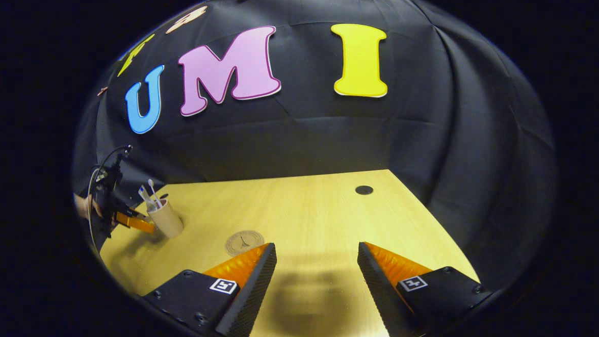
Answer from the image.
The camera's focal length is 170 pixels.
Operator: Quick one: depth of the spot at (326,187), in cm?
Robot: 48.2 cm
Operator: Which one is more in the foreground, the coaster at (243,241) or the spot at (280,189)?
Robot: the coaster at (243,241)
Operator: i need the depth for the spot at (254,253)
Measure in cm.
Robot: 11.9 cm
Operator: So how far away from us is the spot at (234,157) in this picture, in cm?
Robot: 56.5 cm
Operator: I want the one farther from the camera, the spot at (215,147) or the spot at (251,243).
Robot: the spot at (215,147)
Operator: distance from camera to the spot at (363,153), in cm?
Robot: 51.8 cm
